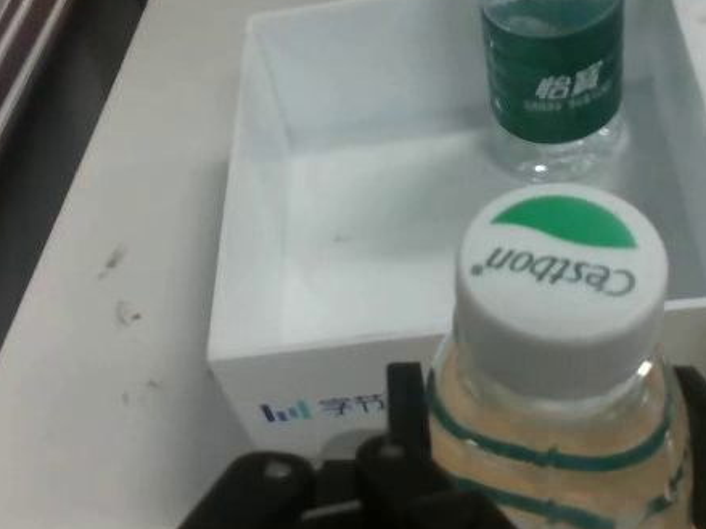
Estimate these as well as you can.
> Who's closer to the camera, pixel 151,288 or pixel 512,73?
Pixel 512,73 is nearer.
> I'd like to know the distance between pixel 277,217 and pixel 145,206. Report lengths in centimetres.
Roughly 9 cm.
> Which object lies further away from the lens, pixel 277,217 or pixel 143,50?
Pixel 143,50, by depth.
> Find the real distance, not the image one, between pixel 460,65 and pixel 143,50. Report lengths in centimetres.
approx 22 cm
> Camera distance of pixel 145,206? Report lengths in centimetres.
The depth is 51 cm.
